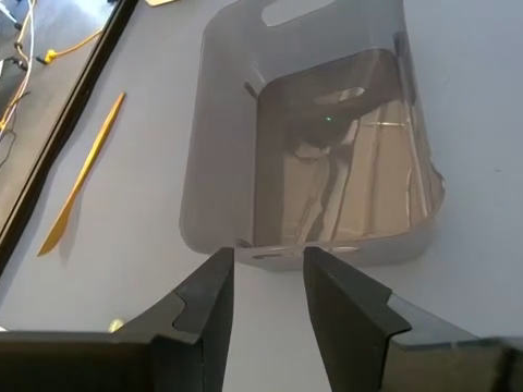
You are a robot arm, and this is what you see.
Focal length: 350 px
How much reach is still needed along the approach axis to get level with the dark grey tub at column 320, row 163?
(1) 44.9 cm
(2) 72.6 cm
(3) 27.8 cm
(4) 17.2 cm
4
Is it a move to the right to line the TCP up with the dark grey tub at column 320, row 163?
(1) No
(2) Yes
2
